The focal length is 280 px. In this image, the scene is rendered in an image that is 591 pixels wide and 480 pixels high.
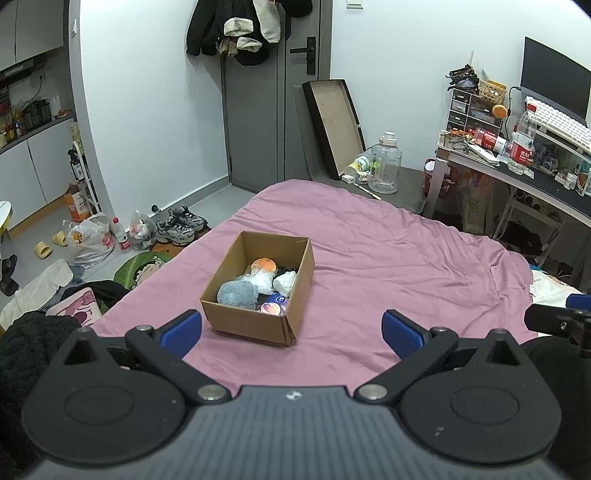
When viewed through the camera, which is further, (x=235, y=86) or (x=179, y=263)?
(x=235, y=86)

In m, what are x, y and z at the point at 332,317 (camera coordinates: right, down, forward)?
(0.073, 0.132, 0.493)

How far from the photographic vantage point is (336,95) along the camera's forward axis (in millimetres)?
1084

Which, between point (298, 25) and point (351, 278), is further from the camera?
point (298, 25)

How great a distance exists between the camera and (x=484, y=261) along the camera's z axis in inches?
23.68

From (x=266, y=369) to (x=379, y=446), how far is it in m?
0.411

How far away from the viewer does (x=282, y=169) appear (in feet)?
5.375

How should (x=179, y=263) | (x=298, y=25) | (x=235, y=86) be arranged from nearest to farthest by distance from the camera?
(x=179, y=263) < (x=298, y=25) < (x=235, y=86)

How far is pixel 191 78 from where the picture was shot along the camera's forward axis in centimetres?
132.3

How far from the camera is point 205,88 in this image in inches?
56.66

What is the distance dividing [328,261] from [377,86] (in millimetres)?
933

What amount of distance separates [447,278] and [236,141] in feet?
5.208

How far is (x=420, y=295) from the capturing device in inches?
20.78

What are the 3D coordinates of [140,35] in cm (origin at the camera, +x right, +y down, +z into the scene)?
(-77.2, -106.9, 92.0)

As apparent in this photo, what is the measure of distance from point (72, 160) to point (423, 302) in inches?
71.41

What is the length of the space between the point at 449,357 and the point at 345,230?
65.0 cm

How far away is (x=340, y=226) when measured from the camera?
0.732 m

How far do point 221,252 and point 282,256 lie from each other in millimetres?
174

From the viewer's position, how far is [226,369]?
41.6 cm

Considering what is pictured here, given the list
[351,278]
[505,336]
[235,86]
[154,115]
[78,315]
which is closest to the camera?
[505,336]

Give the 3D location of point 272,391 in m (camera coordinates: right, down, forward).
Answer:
(-0.005, 0.035, 0.060)

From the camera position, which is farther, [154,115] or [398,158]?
[154,115]

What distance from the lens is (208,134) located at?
1618mm
